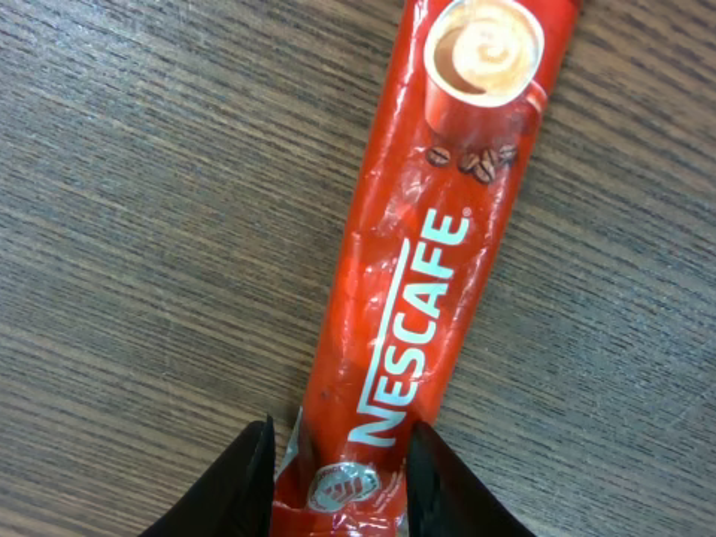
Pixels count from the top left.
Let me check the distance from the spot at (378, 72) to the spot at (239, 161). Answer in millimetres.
31 mm

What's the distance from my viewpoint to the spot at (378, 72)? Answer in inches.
3.5 in

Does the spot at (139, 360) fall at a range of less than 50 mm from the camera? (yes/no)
No

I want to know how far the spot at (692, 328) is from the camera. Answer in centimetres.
10.4 cm

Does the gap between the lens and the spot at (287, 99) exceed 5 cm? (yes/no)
Yes

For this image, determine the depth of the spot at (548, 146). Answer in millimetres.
93 mm

